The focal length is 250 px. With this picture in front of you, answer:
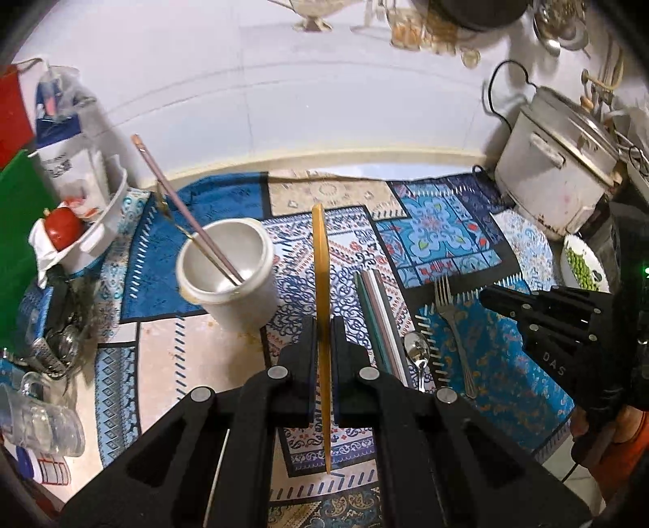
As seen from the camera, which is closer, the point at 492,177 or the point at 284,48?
the point at 284,48

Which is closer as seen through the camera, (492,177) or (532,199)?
(532,199)

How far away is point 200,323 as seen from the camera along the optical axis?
0.863 feet

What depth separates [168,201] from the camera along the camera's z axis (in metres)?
0.348

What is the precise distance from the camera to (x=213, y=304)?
0.606ft

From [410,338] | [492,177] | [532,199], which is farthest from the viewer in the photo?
[492,177]

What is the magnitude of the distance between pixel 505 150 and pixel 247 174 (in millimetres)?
528

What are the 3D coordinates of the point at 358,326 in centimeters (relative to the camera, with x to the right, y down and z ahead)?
(3.8, 7.3, 27.3)

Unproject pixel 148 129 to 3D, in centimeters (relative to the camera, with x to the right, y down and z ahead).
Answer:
(-28.3, -21.1, 28.2)

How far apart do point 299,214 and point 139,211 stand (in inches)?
9.97

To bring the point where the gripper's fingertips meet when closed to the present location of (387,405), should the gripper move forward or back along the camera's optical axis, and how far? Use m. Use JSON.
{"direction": "back", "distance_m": 0.067}

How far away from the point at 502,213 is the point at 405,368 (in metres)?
0.362

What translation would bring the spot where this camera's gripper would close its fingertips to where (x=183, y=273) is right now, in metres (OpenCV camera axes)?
(-0.125, -0.024, 0.065)

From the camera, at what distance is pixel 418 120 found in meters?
0.389

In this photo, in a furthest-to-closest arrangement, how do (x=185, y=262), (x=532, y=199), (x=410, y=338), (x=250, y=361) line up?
(x=532, y=199) > (x=410, y=338) > (x=250, y=361) > (x=185, y=262)

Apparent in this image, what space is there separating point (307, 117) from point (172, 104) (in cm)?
22.0

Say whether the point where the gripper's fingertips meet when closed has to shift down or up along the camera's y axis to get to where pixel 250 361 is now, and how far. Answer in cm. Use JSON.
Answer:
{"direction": "down", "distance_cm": 7.2}

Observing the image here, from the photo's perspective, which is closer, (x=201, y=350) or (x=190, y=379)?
(x=190, y=379)

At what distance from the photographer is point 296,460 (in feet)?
0.604

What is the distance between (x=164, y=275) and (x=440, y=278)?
0.381 m

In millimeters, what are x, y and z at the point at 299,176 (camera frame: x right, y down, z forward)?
(-43, -141, 394)

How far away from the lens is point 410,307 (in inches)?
11.35

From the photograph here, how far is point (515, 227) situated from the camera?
37.5 centimetres

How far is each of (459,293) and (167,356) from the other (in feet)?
1.238

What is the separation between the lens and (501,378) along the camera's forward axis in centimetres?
22.9

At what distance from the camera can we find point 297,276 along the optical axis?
30.8 cm

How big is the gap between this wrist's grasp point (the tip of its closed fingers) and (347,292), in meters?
0.169
